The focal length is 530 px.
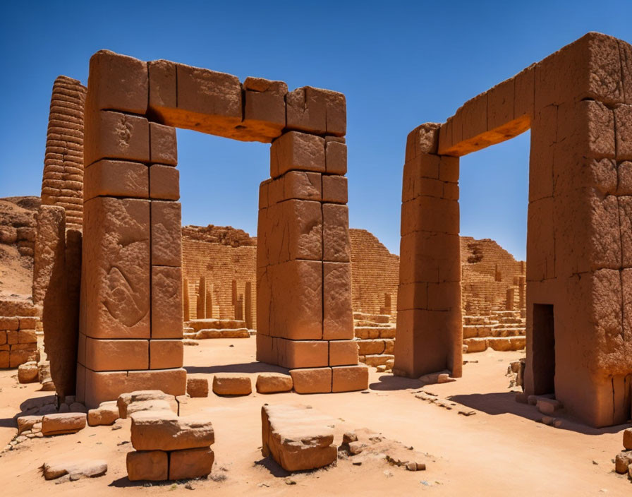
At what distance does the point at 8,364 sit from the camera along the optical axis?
10516 millimetres

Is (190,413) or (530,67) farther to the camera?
(530,67)

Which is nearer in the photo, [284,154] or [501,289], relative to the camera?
[284,154]

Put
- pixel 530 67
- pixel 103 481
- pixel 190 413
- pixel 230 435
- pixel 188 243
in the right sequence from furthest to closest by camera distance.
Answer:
1. pixel 188 243
2. pixel 530 67
3. pixel 190 413
4. pixel 230 435
5. pixel 103 481

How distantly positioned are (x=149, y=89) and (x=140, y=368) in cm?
334

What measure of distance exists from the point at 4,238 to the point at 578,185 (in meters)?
33.4

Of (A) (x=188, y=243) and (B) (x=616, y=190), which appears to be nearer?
(B) (x=616, y=190)

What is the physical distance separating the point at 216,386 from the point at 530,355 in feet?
13.6

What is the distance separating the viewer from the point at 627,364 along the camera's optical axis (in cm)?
605

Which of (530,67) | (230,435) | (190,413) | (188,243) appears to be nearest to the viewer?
(230,435)

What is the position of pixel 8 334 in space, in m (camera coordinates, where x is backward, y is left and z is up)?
(-10.48, 6.08, -1.71)

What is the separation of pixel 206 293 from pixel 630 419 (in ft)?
68.1

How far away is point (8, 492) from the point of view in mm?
3561

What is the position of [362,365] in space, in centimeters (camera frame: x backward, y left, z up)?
(-761, -66, -168)

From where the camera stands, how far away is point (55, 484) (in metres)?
3.59

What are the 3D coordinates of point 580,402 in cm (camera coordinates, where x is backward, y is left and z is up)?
(-612, -305, -177)

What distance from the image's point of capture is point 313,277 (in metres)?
7.19

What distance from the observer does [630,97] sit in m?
6.58

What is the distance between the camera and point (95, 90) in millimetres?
6242

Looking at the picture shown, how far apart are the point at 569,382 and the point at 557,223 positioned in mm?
1943

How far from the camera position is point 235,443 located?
4.55 metres

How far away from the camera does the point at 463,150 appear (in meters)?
9.50

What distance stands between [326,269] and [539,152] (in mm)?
3242
